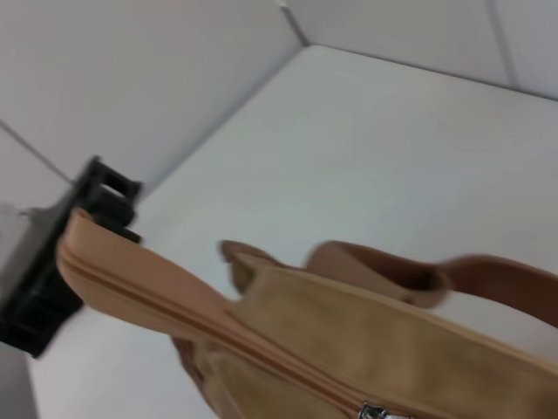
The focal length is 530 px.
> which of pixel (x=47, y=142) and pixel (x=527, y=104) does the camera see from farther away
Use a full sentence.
Given pixel (x=47, y=142) and pixel (x=527, y=104), the farther one from the lens is pixel (x=47, y=142).
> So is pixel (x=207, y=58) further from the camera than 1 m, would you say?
No
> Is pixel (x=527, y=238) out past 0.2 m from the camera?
Yes
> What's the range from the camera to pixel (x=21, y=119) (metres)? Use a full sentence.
Along the camera's viewing axis, pixel (x=21, y=119) is 0.703 m out.
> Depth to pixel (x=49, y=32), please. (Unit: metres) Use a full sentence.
The camera depth at pixel (x=49, y=32) is 0.682 m.
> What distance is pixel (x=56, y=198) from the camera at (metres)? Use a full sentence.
Seen from the camera, pixel (x=56, y=198) lies at a depth of 0.765 m.
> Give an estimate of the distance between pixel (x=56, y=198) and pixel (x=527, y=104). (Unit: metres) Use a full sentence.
Pixel (x=527, y=104) lies at a distance from pixel (x=56, y=198) of about 0.622 m.
